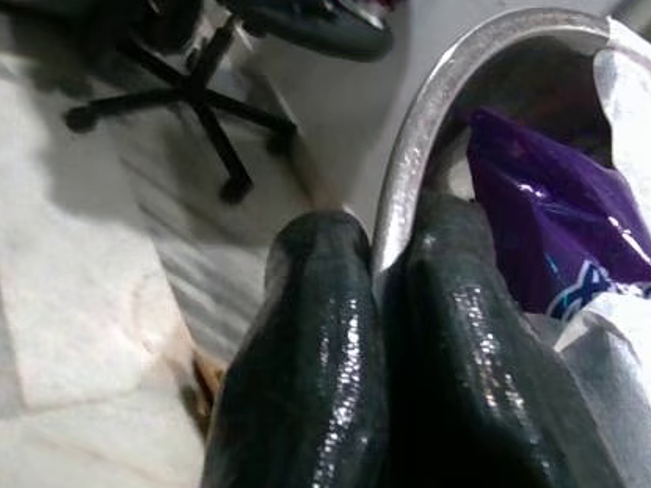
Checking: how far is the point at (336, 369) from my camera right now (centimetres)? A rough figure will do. Its depth is about 6 cm.
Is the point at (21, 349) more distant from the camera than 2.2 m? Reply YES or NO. NO
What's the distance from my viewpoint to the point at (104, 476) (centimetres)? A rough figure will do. 89 cm from the camera.
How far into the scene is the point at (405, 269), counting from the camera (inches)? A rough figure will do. The camera is 3 in from the point at (405, 269).
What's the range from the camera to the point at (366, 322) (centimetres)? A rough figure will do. Its depth is about 7 cm.
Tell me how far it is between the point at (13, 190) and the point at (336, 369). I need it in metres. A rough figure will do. approx 1.18 m
